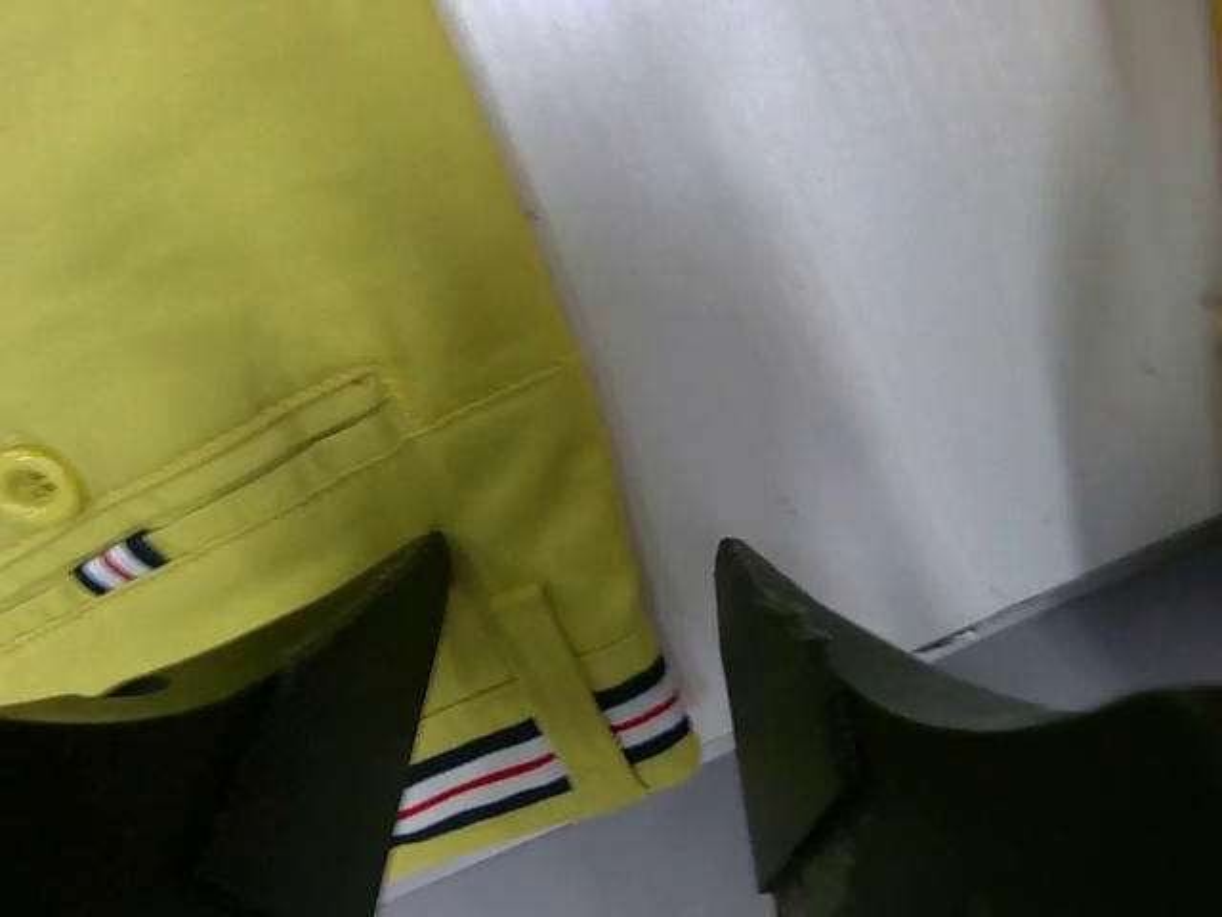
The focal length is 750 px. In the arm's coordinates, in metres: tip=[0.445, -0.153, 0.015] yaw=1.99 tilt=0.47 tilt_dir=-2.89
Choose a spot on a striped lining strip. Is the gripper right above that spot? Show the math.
Striped lining strip: at (134, 558)
Spot straight below the gripper: (579, 553)
Offset right in the image ≈ -0.084 m
Offset up in the image ≈ 0.003 m
Image right, in the arm's axes = (cos(yaw), sin(yaw)) = (cos(1.99), sin(1.99)) = (-0.407, 0.913)
Image up, in the arm's axes = (-sin(yaw), cos(yaw)) = (-0.913, -0.407)
Move = offset right * image right + offset up * image up = -0.084 * (-0.407, 0.913) + 0.003 * (-0.913, -0.407) = (0.031, -0.078) m
New position = tip + move = (0.445, -0.153) + (0.031, -0.078) = (0.476, -0.231) m
Distance to move = sqrt(0.031^2 + (-0.078)^2) = 0.084 m
Lined up (within 0.02 m)? 0.084 >= 0.02, so no
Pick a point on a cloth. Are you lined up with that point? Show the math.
Cloth: at (291, 354)
Spot straight below the gripper: (579, 553)
Offset right in the image ≈ -0.048 m
Offset up in the image ≈ 0.042 m
Image right, in the arm's axes = (cos(yaw), sin(yaw)) = (cos(1.99), sin(1.99)) = (-0.407, 0.913)
Image up, in the arm's axes = (-sin(yaw), cos(yaw)) = (-0.913, -0.407)
Move = offset right * image right + offset up * image up = -0.048 * (-0.407, 0.913) + 0.042 * (-0.913, -0.407) = (-0.019, -0.061) m
New position = tip + move = (0.445, -0.153) + (-0.019, -0.061) = (0.426, -0.214) m
Distance to move = sqrt((-0.019)^2 + (-0.061)^2) = 0.064 m
Lined up (within 0.02 m)? 0.064 >= 0.02, so no
